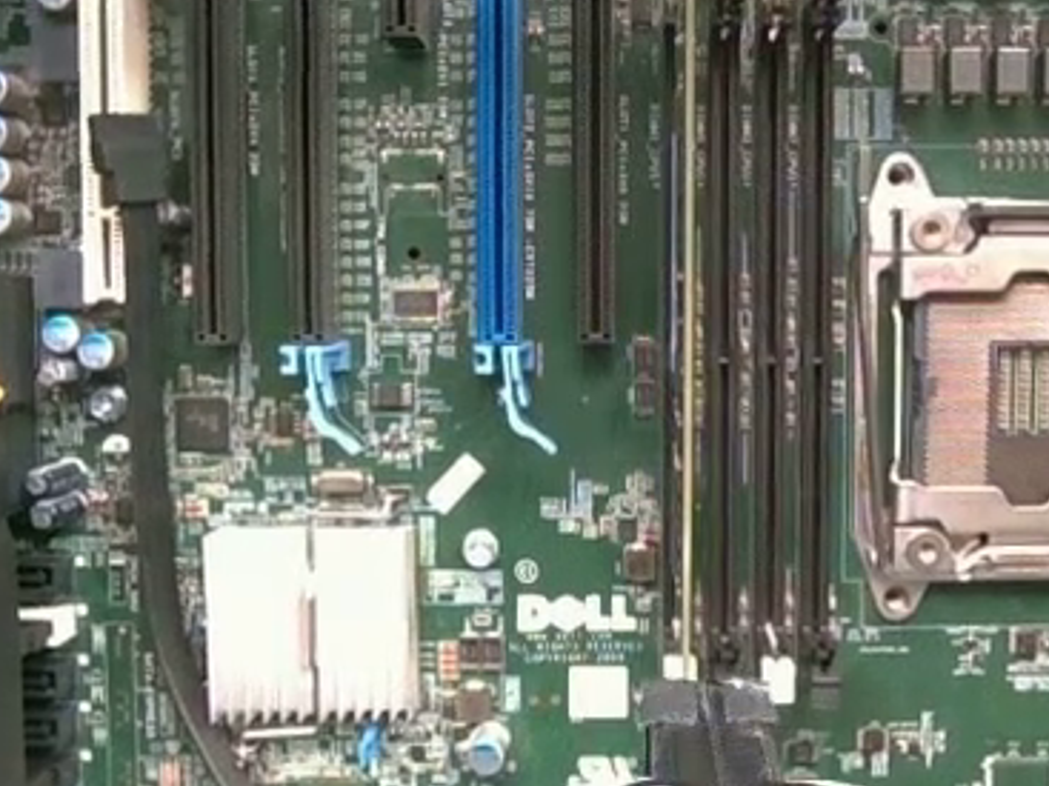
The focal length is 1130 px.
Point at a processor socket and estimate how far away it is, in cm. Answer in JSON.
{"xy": [1021, 324], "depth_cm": 25.0}
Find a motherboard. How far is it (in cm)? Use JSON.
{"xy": [698, 281], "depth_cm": 24.9}
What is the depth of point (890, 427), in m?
0.25
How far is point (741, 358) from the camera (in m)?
0.25
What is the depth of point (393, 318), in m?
0.25
